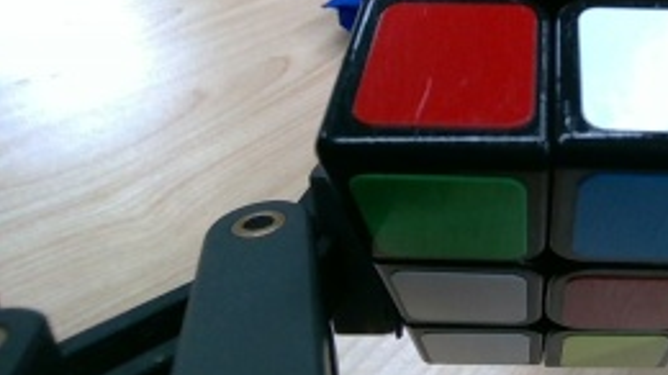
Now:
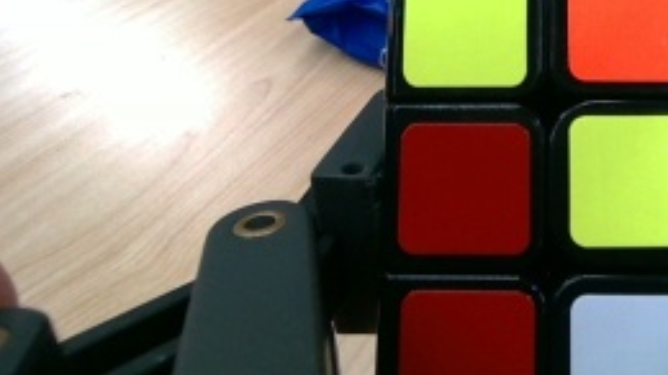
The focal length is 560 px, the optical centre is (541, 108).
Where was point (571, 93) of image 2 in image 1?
moved
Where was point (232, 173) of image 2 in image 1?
[239, 141]
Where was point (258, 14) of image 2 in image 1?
out of view
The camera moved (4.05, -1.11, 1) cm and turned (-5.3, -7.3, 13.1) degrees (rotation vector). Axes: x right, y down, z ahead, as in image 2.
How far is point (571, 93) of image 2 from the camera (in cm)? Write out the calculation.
Match in image 1: it moved, so can't triangulate
Depth ~ 7.2 cm
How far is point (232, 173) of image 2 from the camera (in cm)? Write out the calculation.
Match in image 1: (239, 141)
Lens distortion: small
With the camera's turn undone = (239, 141) rotated by (5.3, 7.3, -13.1) degrees = (335, 145)
Disparity in x = 335 - 232 = 103 px
Pixels from centre = 335 - 541 = -206 px
Depth = (focal length * move right - pixels from centre * move ahead) / disparity = (560 * 4.05 - (-206) * 1) / 103 = (2268 - (-206)) / 103 = 2474 / 103 = 24.0 cm
